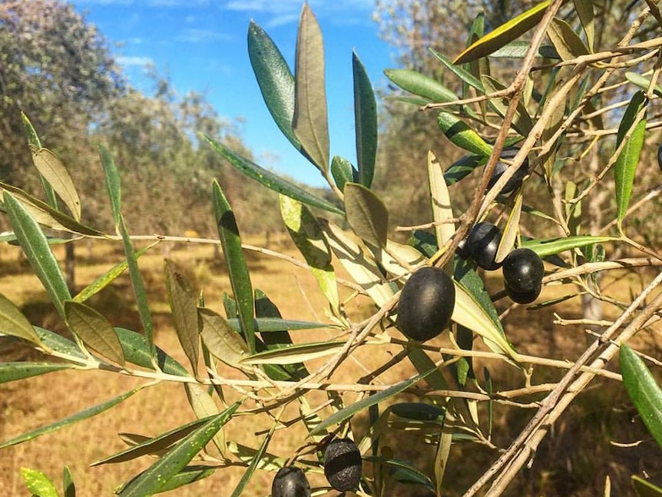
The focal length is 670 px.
Could you tell me how long the narrow lanceolate leaf at (x=235, y=263) is in the real world? Roughly is fine.
Answer:
Roughly 0.06m.
The sunlit leaf at (x=270, y=179) — depth? Roughly is fine.
Answer:
Roughly 0.21m.
Checking: how far is the narrow lanceolate leaf at (x=235, y=263) from my camera right now? Roughly is fine.
Answer:
It's about 0.23m away.
